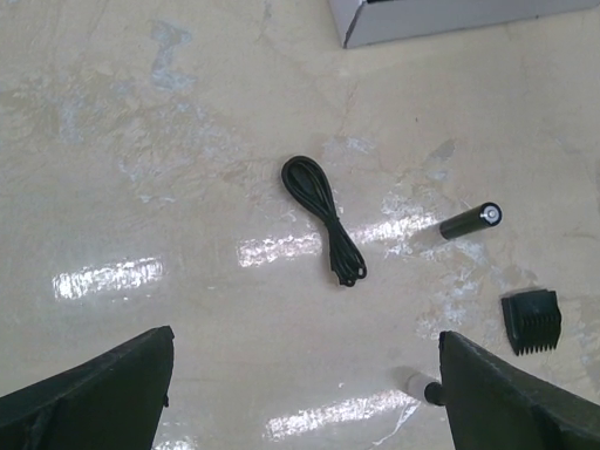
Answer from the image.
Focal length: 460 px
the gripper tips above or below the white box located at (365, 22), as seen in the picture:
below
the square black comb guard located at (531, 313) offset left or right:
7.1 inches to the right
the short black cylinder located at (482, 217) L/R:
right
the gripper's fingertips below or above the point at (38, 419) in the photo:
above
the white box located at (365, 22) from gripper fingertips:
12.0 inches
